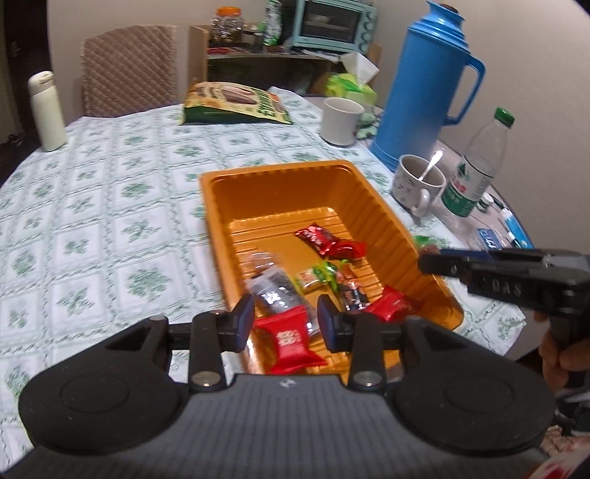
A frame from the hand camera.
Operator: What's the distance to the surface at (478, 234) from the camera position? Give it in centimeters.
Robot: approx. 37.6 centimetres
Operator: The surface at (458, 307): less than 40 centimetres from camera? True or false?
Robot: true
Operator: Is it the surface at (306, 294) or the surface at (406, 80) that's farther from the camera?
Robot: the surface at (406, 80)
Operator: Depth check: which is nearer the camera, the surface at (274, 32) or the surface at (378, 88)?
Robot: the surface at (274, 32)
